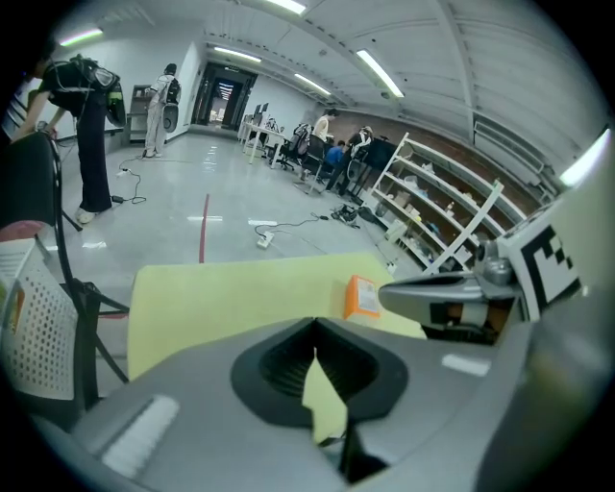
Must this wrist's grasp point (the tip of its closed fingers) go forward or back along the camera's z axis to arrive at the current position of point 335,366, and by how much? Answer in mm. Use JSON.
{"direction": "back", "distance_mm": 32}

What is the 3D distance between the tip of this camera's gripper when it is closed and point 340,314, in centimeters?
35.9

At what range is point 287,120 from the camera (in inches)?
159.90

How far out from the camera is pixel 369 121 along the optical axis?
10.917 feet

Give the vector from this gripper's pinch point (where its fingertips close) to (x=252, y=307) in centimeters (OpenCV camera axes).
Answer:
(-15.6, 10.0, 21.7)

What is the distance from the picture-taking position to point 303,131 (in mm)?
2766

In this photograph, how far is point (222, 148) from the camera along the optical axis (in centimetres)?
272.4

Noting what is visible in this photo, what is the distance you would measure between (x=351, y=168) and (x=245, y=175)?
2170 mm

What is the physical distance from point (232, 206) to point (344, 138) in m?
4.493

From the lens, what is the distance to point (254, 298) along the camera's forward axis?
34.8 centimetres

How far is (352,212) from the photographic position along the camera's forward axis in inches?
91.74

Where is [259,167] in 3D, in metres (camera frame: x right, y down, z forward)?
(-1.025, -1.541, 2.553)

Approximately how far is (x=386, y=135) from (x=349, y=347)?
4646 millimetres

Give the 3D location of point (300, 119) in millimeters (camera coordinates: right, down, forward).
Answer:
(-428, -4549, 4221)

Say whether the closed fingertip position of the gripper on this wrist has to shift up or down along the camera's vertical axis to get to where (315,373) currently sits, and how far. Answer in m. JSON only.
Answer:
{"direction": "down", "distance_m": 0.239}

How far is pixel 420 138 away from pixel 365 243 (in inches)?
121.78

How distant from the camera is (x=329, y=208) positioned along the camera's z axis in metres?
2.366

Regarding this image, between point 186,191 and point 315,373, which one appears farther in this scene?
point 186,191

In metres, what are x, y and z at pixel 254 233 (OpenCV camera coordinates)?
(-0.484, -0.100, 1.157)

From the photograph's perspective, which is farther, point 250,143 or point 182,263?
point 250,143

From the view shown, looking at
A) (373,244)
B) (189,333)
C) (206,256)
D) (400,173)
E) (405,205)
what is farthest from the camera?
(400,173)

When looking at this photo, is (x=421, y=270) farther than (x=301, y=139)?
No

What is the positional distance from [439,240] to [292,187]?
2638mm

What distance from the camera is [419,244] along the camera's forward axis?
8.251ft

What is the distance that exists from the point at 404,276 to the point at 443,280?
1.979 metres

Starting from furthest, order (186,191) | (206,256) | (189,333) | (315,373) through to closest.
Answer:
1. (186,191)
2. (206,256)
3. (315,373)
4. (189,333)

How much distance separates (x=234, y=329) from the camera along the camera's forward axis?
27.3 cm
